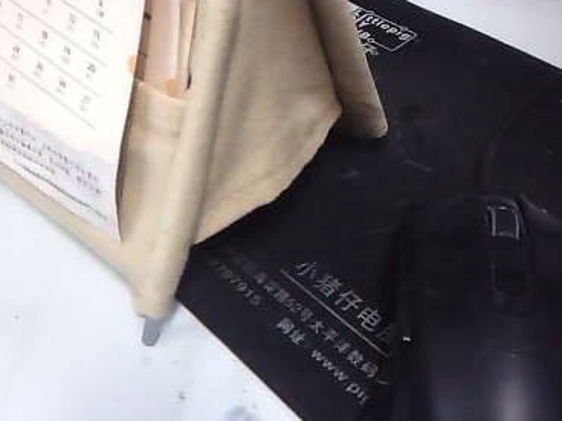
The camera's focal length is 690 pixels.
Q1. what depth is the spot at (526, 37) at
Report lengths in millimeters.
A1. Around 351 mm.

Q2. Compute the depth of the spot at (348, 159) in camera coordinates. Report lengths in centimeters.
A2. Around 29.0 cm.

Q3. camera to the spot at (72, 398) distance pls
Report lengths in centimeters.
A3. Around 21.8 cm.

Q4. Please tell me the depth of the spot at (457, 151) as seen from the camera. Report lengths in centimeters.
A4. Around 29.2 cm.

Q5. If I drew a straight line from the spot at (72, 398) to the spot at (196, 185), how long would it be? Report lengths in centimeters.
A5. Around 7.8 cm.

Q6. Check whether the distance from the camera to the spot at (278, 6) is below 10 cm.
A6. No.

